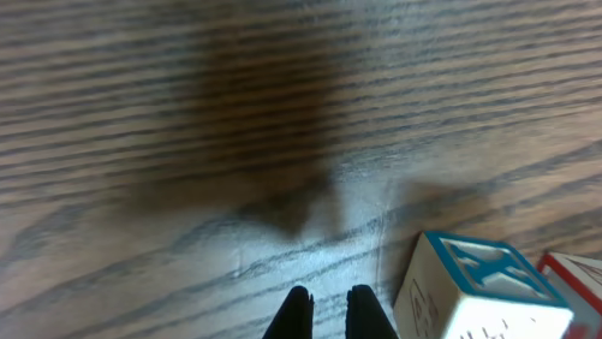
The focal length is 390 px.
proximity winner point column 94, row 107 vs point column 30, row 327 = point column 94, row 107
measured depth of point column 405, row 124 (centimetres) = 9.9
extra depth of point column 201, row 268 over point column 76, row 57 (centimetres) = 2.2
point column 490, row 325 depth from viewpoint (centimetres) = 8.6
point column 525, row 289 distance from lens (centimetres) = 9.1
